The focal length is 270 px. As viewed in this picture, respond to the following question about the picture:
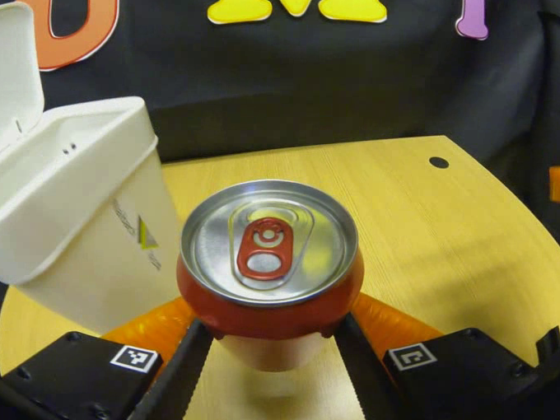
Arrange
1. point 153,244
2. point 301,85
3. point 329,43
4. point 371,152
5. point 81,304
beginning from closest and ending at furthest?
point 81,304
point 153,244
point 329,43
point 301,85
point 371,152

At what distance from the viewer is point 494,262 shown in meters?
0.348

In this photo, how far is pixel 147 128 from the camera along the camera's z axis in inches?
7.67

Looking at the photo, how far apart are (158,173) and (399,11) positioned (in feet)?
1.817

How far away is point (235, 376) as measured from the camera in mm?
254

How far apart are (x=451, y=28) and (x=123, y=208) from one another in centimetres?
70.3

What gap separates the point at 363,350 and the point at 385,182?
1.617 ft

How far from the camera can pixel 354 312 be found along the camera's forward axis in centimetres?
11.2

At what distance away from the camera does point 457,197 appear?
1.578ft

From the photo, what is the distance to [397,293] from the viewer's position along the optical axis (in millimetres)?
335

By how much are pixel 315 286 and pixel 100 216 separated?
15.3cm

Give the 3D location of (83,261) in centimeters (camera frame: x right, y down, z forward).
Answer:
(-13.0, 4.3, 13.7)

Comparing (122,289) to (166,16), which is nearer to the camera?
(122,289)

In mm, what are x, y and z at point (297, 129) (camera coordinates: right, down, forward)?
(39, -198, 547)

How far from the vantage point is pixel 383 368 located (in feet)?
0.228

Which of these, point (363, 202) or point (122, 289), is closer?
point (122, 289)

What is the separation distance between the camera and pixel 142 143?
18.9 centimetres

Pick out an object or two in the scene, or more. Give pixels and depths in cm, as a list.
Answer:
- white garbage bin (66, 217): 11.8 cm
- red pop can (269, 266): 8.6 cm
- wooden desktop (462, 243): 38.8 cm
